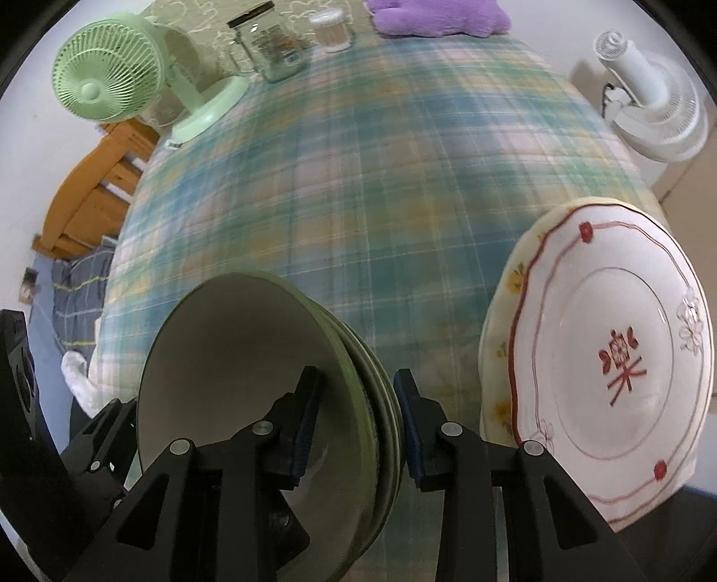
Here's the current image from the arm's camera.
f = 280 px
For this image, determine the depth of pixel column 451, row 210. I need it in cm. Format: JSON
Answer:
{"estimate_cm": 18.0}
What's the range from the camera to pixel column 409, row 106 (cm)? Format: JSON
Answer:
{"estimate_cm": 21.9}
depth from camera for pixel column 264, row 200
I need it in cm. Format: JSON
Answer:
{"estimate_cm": 23.0}
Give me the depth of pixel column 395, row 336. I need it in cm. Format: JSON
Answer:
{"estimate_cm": 16.9}
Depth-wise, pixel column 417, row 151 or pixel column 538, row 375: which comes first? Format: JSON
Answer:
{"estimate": "pixel column 538, row 375"}
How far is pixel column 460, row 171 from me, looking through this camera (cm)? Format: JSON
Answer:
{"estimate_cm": 18.6}
